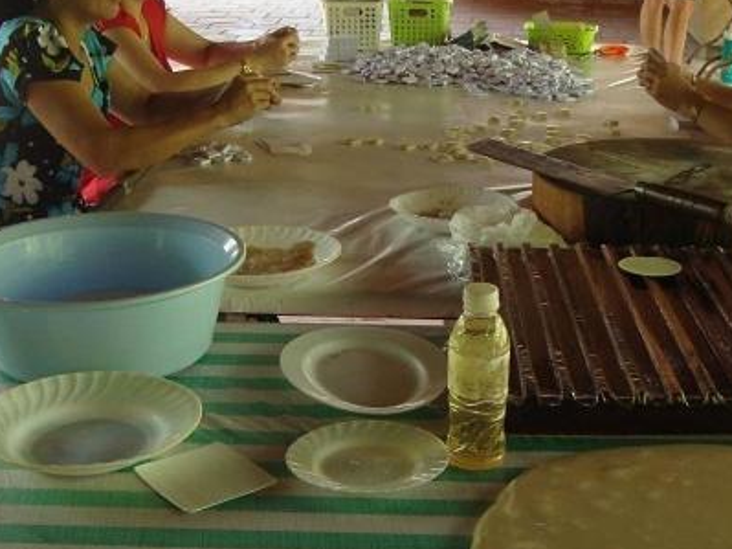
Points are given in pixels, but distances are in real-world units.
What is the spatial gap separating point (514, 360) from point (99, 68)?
1518 mm

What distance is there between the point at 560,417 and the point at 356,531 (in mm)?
266

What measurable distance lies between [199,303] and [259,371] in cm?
11

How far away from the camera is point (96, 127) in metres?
2.07

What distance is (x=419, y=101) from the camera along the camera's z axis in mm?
2839

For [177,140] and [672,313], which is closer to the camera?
[672,313]

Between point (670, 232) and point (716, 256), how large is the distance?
96mm

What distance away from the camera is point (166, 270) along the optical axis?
1.44m

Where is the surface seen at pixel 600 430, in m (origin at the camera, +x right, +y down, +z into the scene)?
(0.24, 0.16, 1.16)

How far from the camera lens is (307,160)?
2.31 metres

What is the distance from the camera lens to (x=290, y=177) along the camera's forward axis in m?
2.21

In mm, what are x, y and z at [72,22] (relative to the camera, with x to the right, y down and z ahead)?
(-550, -469, 2245)

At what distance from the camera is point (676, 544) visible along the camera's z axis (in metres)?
0.96

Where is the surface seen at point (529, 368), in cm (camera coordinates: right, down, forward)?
(17, 10, 119)

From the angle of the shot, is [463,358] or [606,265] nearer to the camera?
[463,358]

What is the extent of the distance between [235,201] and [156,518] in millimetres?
1087

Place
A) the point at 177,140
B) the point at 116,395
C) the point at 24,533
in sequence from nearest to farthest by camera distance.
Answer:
the point at 24,533, the point at 116,395, the point at 177,140

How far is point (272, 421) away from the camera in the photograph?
121 cm

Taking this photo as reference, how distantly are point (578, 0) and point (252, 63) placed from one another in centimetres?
689

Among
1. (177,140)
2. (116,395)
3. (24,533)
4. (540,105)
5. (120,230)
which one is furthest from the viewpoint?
(540,105)

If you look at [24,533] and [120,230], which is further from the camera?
[120,230]

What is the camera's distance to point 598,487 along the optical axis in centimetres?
105

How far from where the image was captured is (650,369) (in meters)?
1.20
